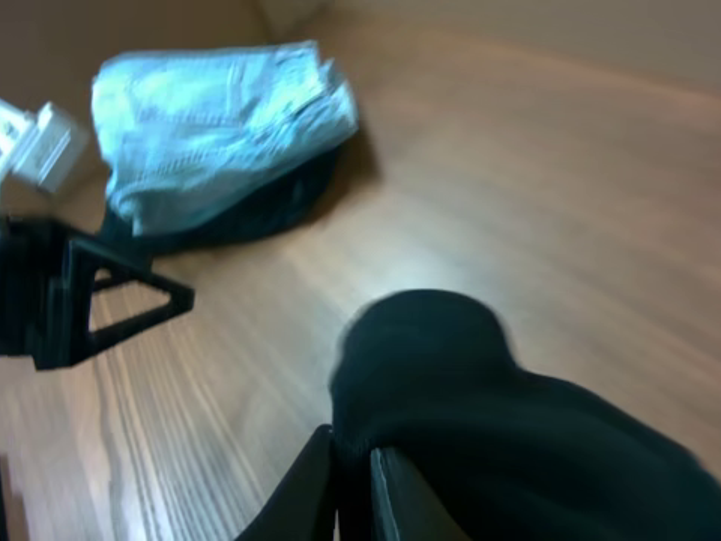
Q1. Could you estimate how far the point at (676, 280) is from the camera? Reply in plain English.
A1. The depth at the point at (676, 280) is 13.9 in.

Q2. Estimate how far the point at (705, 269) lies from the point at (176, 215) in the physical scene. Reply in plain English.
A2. From the point at (176, 215) to the point at (705, 269) it is 18.6 in.

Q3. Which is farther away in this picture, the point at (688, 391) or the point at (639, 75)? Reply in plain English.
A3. Comparing the point at (639, 75) and the point at (688, 391), the more distant object is the point at (639, 75).

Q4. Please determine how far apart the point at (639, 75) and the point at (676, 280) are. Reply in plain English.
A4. The point at (676, 280) lies at a distance from the point at (639, 75) of about 9.6 in.

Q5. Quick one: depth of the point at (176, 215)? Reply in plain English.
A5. The depth at the point at (176, 215) is 20.1 in.

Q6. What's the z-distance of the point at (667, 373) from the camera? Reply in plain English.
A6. The camera's distance to the point at (667, 373) comes out to 12.6 in.

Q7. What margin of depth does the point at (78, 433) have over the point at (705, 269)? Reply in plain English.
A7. Measured from the camera, the point at (78, 433) sits behind the point at (705, 269) by 4.4 in.

